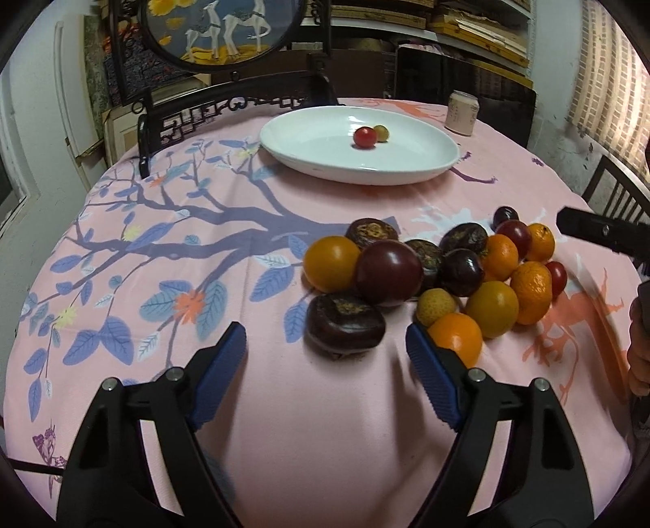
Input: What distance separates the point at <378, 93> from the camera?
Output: 1.006 m or so.
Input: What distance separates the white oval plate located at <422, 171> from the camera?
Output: 0.207 m or so.
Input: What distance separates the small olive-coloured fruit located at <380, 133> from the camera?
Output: 0.313 m or so.
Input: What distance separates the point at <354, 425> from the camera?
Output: 0.106 m or so.
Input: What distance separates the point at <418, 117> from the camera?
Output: 0.469 m or so.
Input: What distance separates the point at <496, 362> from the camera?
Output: 0.123 m or so.
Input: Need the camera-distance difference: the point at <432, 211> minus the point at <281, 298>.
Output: The point at <432, 211> is 0.066 m farther back.
